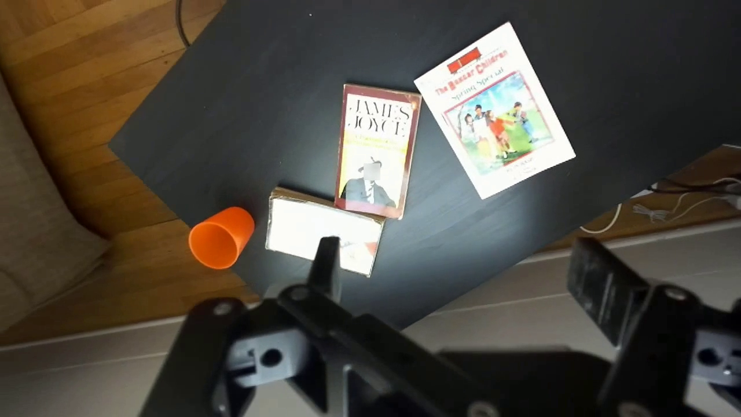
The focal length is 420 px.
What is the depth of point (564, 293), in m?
0.97
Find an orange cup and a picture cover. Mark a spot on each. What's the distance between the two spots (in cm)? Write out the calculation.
Orange cup: pixel (217, 236), depth ≈ 67.3 cm
Picture cover: pixel (482, 88), depth ≈ 54.9 cm
Offset across the image ≈ 43.6 cm
Depth offset = 67.3 - 54.9 = 12.4 cm
Total distance = √(offset across the image² + depth offset²) = √(43.6² + 12.4²) = 45.3 cm
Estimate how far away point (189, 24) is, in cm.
104.7
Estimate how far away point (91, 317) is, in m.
1.49
